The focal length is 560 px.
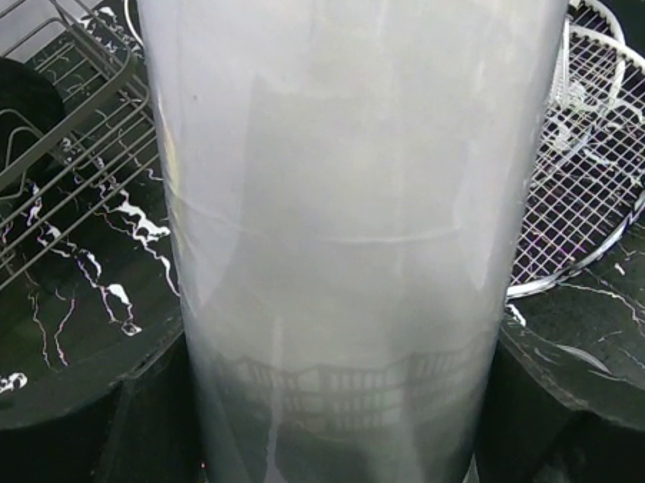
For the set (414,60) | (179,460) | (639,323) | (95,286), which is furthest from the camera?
(95,286)

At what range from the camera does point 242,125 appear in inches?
2.76

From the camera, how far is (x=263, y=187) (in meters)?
0.073

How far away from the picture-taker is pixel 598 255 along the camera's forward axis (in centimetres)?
35.7

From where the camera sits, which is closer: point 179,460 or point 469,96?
point 469,96

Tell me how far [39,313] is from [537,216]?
1.308 feet

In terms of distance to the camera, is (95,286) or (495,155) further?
(95,286)

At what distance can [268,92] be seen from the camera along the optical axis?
0.067m

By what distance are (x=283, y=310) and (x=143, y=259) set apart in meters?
0.406

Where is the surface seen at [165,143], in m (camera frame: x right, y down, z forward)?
(-0.023, -0.014, 0.083)

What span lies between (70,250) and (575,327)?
0.406 metres

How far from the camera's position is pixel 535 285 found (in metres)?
0.360

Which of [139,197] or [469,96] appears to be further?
[139,197]

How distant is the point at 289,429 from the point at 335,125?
51 mm

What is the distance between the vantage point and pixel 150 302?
44.2 centimetres

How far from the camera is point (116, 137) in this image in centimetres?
53.7

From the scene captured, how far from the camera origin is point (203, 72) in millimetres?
70

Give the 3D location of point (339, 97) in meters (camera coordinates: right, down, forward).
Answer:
(0.002, -0.017, 0.066)

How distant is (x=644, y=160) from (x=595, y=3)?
156 mm

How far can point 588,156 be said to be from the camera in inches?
15.53

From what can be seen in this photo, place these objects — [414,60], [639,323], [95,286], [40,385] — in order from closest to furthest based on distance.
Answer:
[414,60]
[40,385]
[639,323]
[95,286]

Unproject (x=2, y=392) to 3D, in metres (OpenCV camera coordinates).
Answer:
(-0.248, 0.117, 0.441)

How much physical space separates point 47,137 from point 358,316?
1.214 ft
